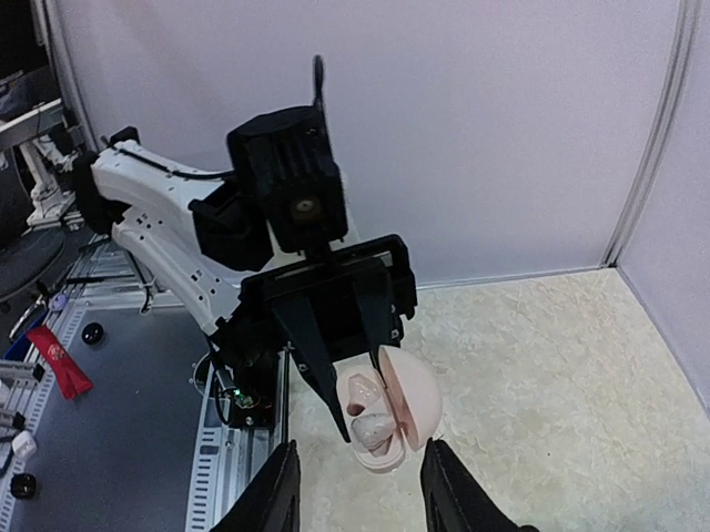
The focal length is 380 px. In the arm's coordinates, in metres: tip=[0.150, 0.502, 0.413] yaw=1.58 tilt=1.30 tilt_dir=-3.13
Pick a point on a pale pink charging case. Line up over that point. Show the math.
Pale pink charging case: pixel (411, 398)
Going straight down, the gripper lands: below the picture
Offset right in the picture ≈ 0.018 m
Offset up in the picture ≈ 0.032 m
Picture right, in the arm's axes = (cos(yaw), sin(yaw)) = (cos(1.58), sin(1.58)) = (-0.009, 1.000)
Picture up, in the arm's axes = (-sin(yaw), cos(yaw)) = (-1.000, -0.009)
Move = offset right × picture right + offset up × picture up = 0.018 × (-0.009, 1.000) + 0.032 × (-1.000, -0.009) = (-0.032, 0.018) m
New position = tip + move = (0.150, 0.502) + (-0.032, 0.018) = (0.118, 0.520) m
Distance to move = √((-0.032)² + 0.018²) = 0.037 m
Lined up before the move (within 0.02 m)? 0.037 ≥ 0.02, so no
